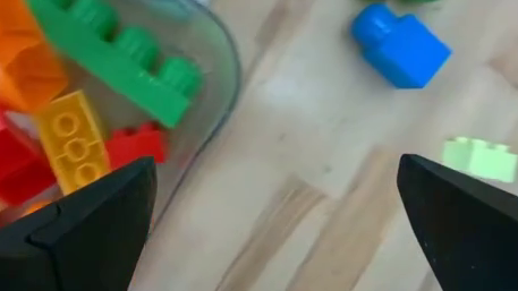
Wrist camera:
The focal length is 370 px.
[request] Would a small move of the gripper to the camera's left take it farther from the blue brick at x=407, y=54?
A. no
B. yes
[reply] B
[request] Suppose the planner mirrors the frame horizontally. Which side, right or left, holds the blue brick at x=407, y=54?
A. left
B. right
[reply] A
